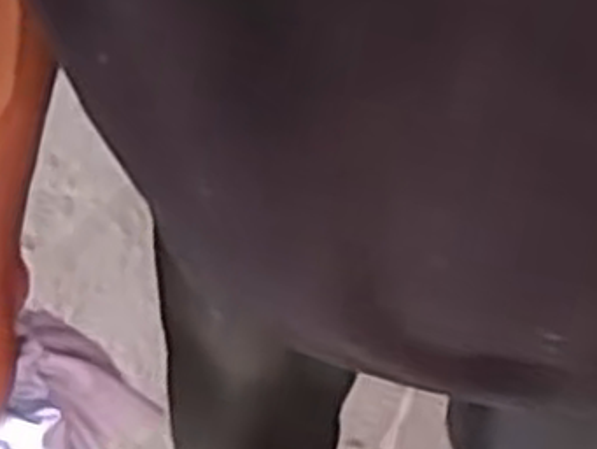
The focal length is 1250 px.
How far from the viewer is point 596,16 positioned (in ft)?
1.044

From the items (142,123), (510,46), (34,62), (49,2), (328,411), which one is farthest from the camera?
(328,411)

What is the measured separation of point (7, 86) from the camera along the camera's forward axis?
0.543 m

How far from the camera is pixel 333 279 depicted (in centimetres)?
50.6

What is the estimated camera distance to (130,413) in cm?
78.0

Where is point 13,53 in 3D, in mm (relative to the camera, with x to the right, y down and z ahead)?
(-122, -73, 531)

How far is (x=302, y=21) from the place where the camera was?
0.356 meters

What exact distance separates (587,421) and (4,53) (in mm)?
373

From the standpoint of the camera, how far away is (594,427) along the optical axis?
2.263 feet

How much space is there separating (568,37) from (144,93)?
0.147m

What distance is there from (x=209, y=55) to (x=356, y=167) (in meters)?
0.073

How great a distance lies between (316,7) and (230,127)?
0.077 meters

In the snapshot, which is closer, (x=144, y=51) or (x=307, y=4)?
(x=307, y=4)

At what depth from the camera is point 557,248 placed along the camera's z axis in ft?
1.421

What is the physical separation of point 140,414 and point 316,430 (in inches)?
8.12

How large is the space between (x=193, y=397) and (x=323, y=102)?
0.434 m

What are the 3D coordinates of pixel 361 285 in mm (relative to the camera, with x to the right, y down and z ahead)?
(25, 24, 504)

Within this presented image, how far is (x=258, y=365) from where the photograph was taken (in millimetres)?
720

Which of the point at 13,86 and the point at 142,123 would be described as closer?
the point at 142,123

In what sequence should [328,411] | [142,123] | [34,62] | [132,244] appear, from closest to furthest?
1. [142,123]
2. [34,62]
3. [328,411]
4. [132,244]

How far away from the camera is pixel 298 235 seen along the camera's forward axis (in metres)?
0.479

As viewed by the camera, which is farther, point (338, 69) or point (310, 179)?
point (310, 179)

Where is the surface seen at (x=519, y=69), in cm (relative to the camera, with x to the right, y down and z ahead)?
(6.0, -4.2, 35.1)
